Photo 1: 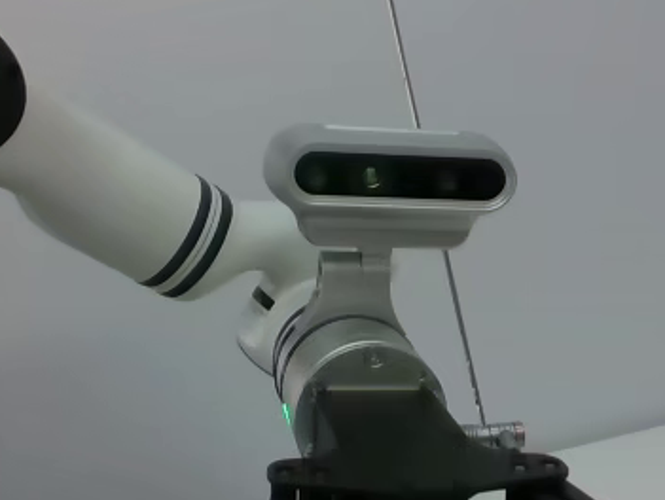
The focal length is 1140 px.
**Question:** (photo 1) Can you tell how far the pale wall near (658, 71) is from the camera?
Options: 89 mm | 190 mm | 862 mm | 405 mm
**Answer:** 862 mm

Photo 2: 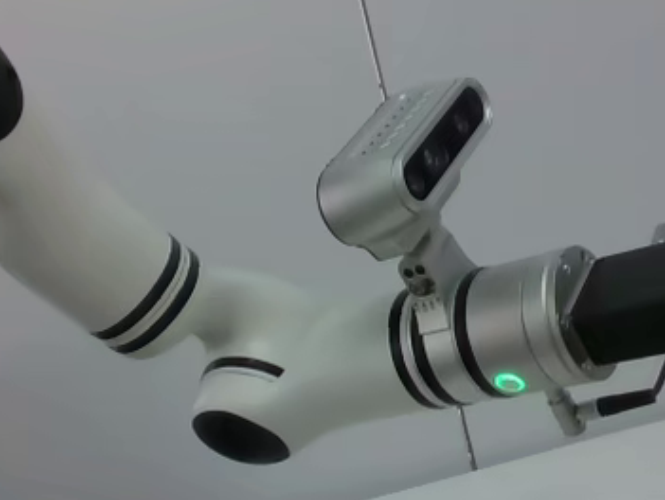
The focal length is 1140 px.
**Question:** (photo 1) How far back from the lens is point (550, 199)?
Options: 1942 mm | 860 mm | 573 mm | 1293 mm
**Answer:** 860 mm

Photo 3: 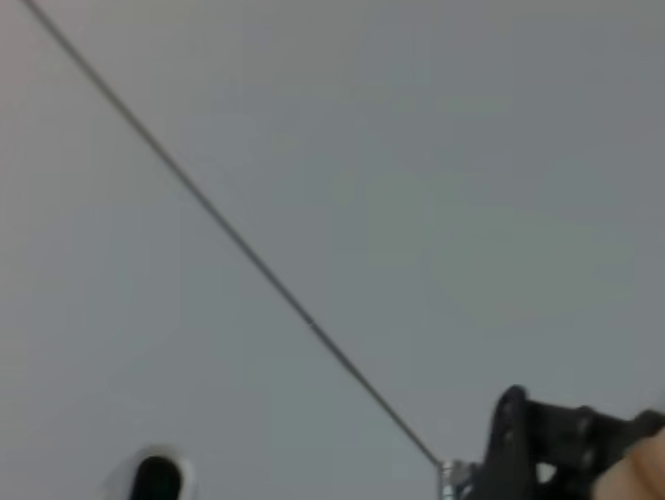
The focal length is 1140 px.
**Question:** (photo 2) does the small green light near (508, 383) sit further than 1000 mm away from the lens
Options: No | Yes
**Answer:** No

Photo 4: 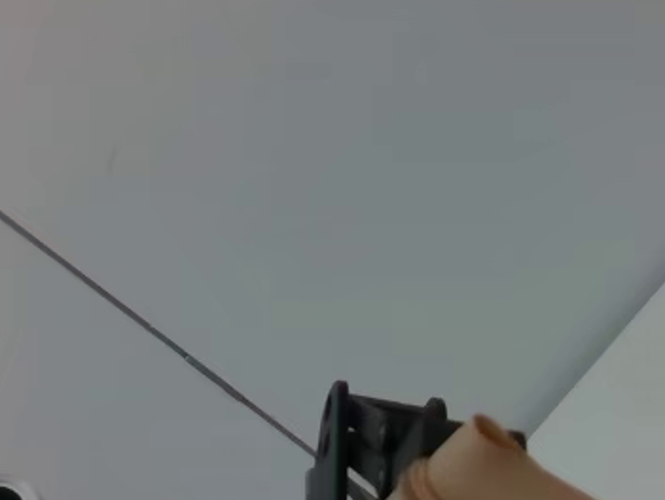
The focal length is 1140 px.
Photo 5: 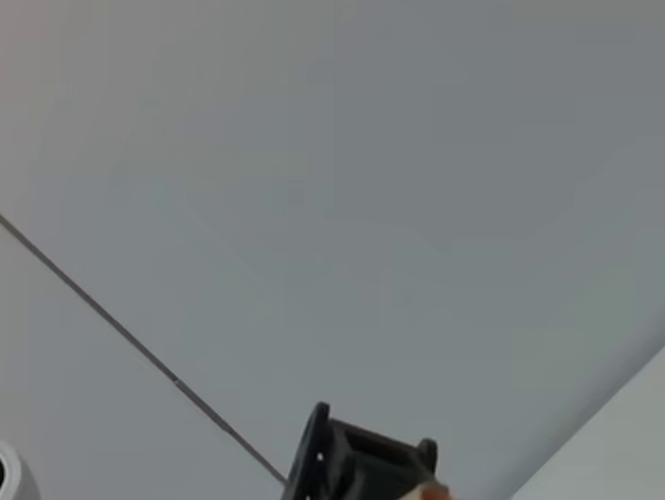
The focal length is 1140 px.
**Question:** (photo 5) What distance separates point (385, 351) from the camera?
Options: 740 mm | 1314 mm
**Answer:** 740 mm

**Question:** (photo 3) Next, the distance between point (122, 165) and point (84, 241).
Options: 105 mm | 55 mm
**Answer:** 55 mm

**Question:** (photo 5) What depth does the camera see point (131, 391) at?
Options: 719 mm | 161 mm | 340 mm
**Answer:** 719 mm

